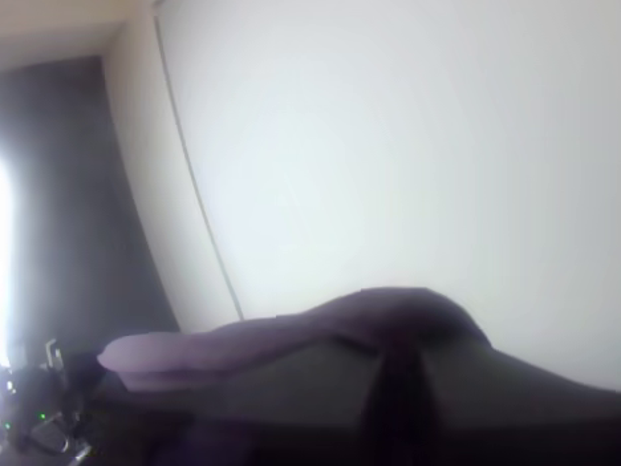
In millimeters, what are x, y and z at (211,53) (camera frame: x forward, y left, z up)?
(1212, 298, 499)

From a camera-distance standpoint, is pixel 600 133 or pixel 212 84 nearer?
pixel 600 133

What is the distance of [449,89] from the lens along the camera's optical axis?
30.30 inches

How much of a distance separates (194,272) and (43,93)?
1.02m

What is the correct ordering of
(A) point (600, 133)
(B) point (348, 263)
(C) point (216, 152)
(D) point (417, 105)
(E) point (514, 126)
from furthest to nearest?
(C) point (216, 152) > (B) point (348, 263) > (D) point (417, 105) > (E) point (514, 126) > (A) point (600, 133)

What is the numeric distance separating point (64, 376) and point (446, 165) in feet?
2.38

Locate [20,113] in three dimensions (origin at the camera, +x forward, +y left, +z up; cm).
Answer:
(158.7, 124.9, 46.2)

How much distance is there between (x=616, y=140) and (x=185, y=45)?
3.956 feet

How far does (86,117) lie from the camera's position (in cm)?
179.0

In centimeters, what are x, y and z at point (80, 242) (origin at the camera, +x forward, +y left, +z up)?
(177.9, 99.6, -5.0)

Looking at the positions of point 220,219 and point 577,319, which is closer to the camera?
point 577,319

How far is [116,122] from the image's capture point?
5.967 ft

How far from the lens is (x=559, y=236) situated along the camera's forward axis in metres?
0.71

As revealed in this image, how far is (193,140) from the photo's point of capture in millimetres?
1396

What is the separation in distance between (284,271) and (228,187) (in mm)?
299

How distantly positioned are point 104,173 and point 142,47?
0.61 m

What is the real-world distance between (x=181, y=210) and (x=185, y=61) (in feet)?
1.74

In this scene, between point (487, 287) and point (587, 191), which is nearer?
point (587, 191)

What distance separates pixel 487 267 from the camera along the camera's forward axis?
82.6 centimetres

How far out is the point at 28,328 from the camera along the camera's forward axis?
1595 mm

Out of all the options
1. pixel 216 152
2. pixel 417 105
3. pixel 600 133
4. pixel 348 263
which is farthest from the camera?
pixel 216 152

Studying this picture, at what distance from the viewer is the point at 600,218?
646mm

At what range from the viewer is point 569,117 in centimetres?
63.3
